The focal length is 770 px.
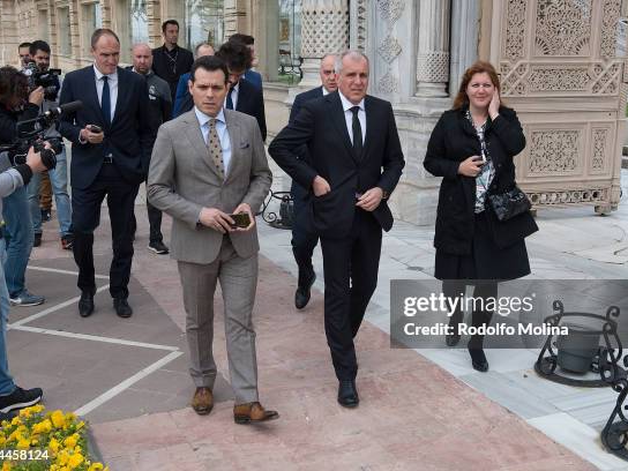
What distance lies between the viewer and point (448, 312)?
5.25 metres

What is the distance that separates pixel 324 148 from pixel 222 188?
672 mm

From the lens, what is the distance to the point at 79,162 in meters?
5.76

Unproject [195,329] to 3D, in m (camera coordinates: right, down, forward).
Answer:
(-0.65, 0.52, 4.22)

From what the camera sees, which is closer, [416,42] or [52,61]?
[416,42]

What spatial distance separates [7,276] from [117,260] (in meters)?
0.98

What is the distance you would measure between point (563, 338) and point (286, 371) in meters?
1.73

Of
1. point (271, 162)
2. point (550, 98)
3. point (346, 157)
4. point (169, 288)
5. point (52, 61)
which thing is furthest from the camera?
point (52, 61)

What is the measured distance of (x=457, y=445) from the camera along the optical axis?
3.93 metres

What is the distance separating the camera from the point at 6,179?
3732 millimetres

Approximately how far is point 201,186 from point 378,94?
6.29 meters

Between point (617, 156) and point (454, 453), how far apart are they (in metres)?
6.64

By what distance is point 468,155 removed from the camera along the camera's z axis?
15.4ft

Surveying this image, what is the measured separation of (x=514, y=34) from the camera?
856cm

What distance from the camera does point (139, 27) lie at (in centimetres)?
2309

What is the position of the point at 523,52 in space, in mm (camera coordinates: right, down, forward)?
(2373, -2072, 8626)

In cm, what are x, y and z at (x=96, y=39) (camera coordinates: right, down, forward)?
(-158, -142, 560)

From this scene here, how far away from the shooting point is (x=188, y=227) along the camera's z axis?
4051mm

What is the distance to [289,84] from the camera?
14.0 meters

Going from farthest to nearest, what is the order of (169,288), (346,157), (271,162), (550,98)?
(271,162) > (550,98) > (169,288) > (346,157)

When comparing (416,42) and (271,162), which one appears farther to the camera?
(271,162)

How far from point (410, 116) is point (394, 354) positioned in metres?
4.55

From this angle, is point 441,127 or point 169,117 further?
point 169,117
